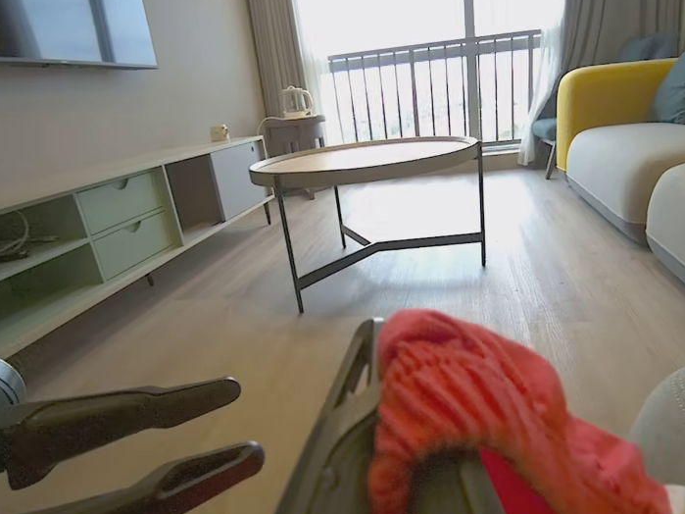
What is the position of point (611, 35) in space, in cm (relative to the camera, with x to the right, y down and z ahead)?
(174.4, -143.2, 295.4)

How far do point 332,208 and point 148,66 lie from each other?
48.07 inches

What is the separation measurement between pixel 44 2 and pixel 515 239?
6.377ft

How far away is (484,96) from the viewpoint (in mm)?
3485

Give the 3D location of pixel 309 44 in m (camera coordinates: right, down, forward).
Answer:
(-0.229, -1.517, 3.481)

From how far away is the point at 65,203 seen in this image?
1.518 metres

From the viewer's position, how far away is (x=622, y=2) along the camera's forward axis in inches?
113.05

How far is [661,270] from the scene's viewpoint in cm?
144.9

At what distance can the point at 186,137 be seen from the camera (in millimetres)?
2707

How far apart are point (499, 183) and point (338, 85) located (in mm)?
1513

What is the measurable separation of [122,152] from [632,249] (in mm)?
2127

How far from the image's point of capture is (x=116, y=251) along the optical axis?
1669 mm

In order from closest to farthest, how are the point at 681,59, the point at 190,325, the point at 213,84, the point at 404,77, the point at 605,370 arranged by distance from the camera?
the point at 605,370 → the point at 190,325 → the point at 681,59 → the point at 213,84 → the point at 404,77

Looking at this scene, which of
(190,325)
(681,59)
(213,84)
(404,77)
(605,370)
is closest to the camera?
(605,370)

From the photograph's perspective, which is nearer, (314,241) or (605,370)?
(605,370)

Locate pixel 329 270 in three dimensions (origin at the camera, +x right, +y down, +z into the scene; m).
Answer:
(-0.038, 0.045, 1.658)

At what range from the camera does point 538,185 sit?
2.751 m

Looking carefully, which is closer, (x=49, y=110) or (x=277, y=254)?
(x=49, y=110)

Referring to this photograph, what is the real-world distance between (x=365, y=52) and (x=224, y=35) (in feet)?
3.287

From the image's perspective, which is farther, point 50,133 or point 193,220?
point 193,220

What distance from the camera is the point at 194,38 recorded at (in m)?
2.811

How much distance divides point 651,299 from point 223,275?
5.214ft

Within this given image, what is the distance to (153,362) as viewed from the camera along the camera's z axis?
145.4 centimetres
